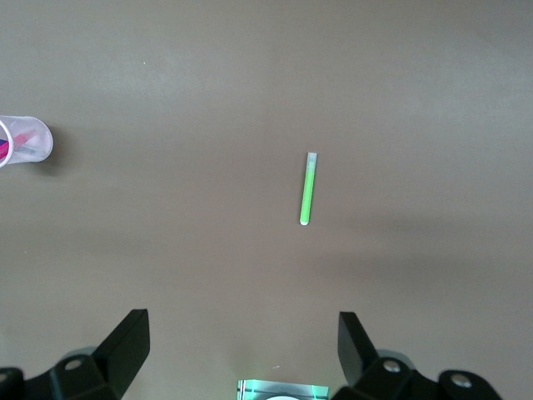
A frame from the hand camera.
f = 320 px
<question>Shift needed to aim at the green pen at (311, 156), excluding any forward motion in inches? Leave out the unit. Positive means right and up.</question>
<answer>+3.6, +3.6</answer>
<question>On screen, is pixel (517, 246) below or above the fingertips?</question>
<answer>above</answer>
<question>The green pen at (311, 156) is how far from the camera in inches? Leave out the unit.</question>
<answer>22.5</answer>
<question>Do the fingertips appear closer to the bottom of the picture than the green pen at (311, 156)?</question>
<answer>yes</answer>
